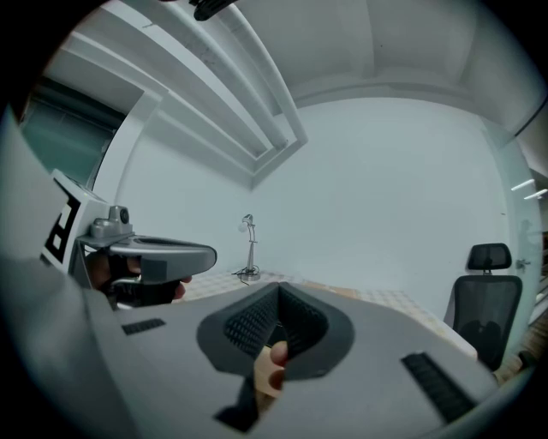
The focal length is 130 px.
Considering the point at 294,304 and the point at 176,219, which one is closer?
the point at 294,304

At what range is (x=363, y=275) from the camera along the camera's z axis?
67.1 centimetres

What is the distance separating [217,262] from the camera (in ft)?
2.807

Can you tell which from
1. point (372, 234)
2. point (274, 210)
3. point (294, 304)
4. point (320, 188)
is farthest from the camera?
point (274, 210)

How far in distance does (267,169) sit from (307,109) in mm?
804

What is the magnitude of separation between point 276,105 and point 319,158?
3.365 feet

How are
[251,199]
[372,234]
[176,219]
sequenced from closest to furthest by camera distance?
[176,219] → [372,234] → [251,199]

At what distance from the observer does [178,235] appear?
63.5 cm

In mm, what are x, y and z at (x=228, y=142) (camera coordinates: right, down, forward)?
(-419, -645, 954)

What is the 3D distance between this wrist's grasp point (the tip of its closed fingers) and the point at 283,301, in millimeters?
22

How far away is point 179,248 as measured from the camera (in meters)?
0.099

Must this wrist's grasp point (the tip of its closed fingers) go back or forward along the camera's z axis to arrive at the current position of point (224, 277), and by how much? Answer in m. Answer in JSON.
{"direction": "forward", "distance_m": 0.646}

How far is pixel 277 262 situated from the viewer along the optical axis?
0.947 m

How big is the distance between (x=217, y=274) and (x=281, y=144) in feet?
3.921

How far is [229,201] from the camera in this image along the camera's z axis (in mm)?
981

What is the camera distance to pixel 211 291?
20.99 inches

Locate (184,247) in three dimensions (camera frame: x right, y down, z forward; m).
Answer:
(-0.088, 0.027, 0.105)

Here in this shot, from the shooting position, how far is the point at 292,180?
1.018 meters

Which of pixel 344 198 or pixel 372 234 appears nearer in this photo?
pixel 372 234

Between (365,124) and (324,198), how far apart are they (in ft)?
2.474

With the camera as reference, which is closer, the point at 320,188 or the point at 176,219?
the point at 176,219

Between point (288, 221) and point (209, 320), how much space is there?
932 mm

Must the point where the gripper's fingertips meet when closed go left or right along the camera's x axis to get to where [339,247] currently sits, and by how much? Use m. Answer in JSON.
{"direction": "right", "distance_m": 0.405}

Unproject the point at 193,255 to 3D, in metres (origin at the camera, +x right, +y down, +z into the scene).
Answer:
(-0.082, 0.036, 0.110)

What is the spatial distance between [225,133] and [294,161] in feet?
2.058

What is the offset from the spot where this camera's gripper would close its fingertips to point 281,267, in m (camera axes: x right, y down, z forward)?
(0.033, 0.314, 0.821)

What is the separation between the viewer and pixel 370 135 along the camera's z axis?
776 millimetres
